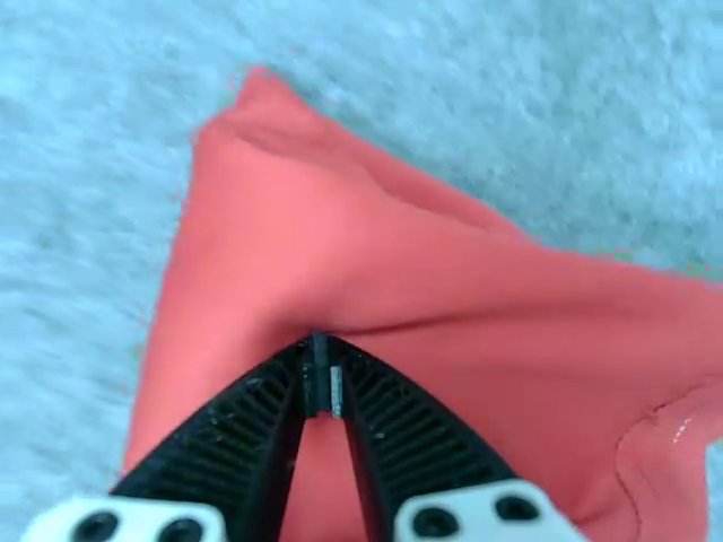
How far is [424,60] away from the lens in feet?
0.502

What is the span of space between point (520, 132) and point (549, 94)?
0.015 m

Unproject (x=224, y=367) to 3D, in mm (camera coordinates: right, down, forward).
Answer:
(-33, 27, 137)

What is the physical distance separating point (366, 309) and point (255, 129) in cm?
5.7

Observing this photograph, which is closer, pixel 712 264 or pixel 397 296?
pixel 397 296

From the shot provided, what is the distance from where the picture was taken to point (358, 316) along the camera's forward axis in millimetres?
142

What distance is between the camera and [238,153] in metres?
0.135

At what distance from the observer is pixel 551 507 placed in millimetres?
75

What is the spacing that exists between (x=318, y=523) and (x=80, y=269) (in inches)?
3.85

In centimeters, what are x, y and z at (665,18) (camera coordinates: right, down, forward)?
(10.1, -7.8, 16.3)

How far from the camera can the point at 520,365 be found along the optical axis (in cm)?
15.2

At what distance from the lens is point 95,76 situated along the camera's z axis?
0.140 m

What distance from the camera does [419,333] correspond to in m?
0.148

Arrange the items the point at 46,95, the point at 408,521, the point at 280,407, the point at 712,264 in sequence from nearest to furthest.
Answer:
the point at 408,521, the point at 280,407, the point at 46,95, the point at 712,264

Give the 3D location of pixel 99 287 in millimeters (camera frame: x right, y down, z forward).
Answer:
(-70, 6, 146)

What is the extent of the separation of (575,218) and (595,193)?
0.033 ft

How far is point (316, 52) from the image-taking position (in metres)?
0.148

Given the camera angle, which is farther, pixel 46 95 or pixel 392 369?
pixel 46 95

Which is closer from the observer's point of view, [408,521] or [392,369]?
[408,521]

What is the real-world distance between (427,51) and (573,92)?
0.157 feet

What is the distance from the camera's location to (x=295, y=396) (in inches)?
4.44

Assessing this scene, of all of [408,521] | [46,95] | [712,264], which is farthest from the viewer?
[712,264]

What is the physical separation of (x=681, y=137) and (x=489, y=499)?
146mm
